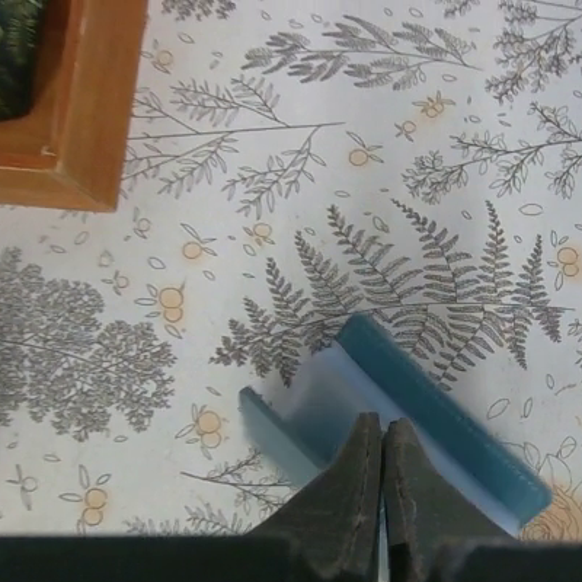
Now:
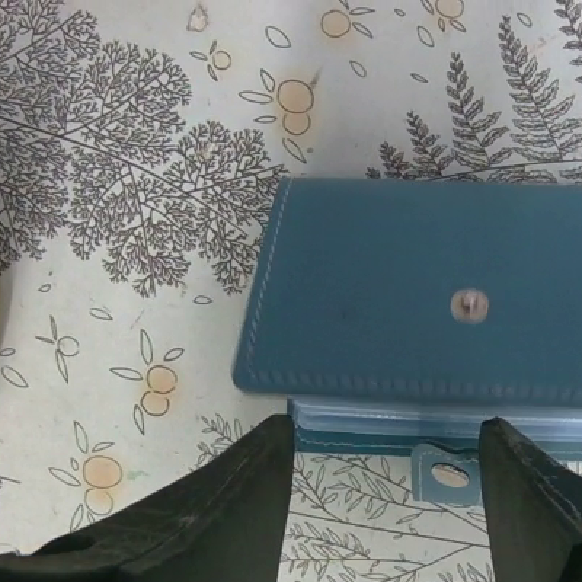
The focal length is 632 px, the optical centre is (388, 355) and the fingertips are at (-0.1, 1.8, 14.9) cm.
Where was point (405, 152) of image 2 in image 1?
[245, 323]
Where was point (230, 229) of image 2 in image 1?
[135, 388]
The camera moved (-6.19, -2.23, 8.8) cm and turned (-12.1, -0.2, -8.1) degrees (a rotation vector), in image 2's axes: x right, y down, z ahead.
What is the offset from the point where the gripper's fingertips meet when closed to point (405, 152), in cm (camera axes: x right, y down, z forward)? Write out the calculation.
In image 1: (245, 323)
Lens distortion: small
Without the rotation = (245, 323) rotated by (12.1, 0.2, 8.1) degrees = (258, 165)
Parallax in x = 258 - 405 = -147 px
Pixels from centre = 258 - 388 = -130 px
Depth = (focal length * move right - pixels from centre * move ahead) / parallax = (632 * (-6.19) - (-130) * 8.8) / (-147) = (-3912.08 - (-1144)) / (-147) = -2768.08 / (-147) = 18.8 cm
Right of the camera = (x - centre x) * depth / focal length = (405 - 388) * 18.8 / 632 = 0.5 cm
Down from the camera = (y - centre y) * depth / focal length = (152 - 355) * 18.8 / 632 = -6.0 cm
Offset = (right, down, depth) - fingertips = (0.5, -6.0, 18.8) - (-0.1, 1.8, 14.9) = (0.6, -7.8, 3.9) cm
Between the fingers? no
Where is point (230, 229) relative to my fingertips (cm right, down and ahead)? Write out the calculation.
In image 1: (135, 388)
Lens distortion: small
Without the rotation = (135, 388) rotated by (12.1, 0.2, 8.1) degrees = (141, 217)
Parallax in x = 141 - 230 = -89 px
Pixels from centre = 141 - 388 = -247 px
Depth = (focal length * move right - pixels from centre * move ahead) / parallax = (632 * (-6.19) - (-247) * 8.8) / (-89) = (-3912.08 - (-2173.6)) / (-89) = -1738.48 / (-89) = 19.5 cm
Right of the camera = (x - centre x) * depth / focal length = (230 - 388) * 19.5 / 632 = -4.9 cm
Down from the camera = (y - centre y) * depth / focal length = (229 - 355) * 19.5 / 632 = -3.9 cm
Offset = (right, down, depth) - fingertips = (-4.9, -3.9, 19.5) - (-0.1, 1.8, 14.9) = (-4.8, -5.7, 4.6) cm
Between the fingers? no
